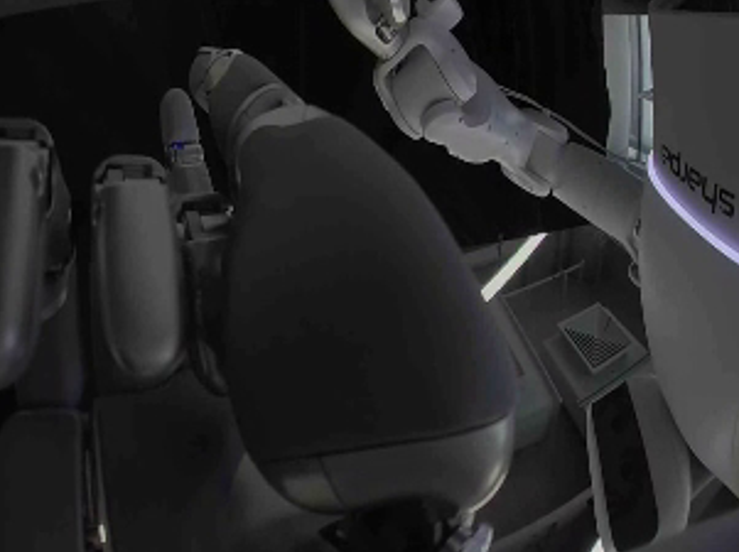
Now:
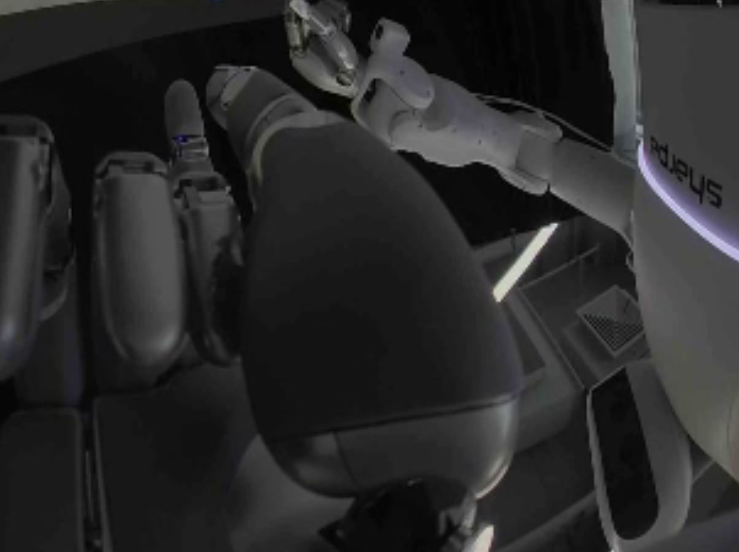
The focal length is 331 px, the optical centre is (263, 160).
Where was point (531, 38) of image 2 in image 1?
[530, 45]
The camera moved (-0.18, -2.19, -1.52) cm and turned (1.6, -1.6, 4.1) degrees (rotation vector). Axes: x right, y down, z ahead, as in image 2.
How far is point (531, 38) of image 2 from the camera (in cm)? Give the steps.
Match in image 1: (530, 45)
Lens distortion: too large to triangulate
Depth ≈ 107.7 cm
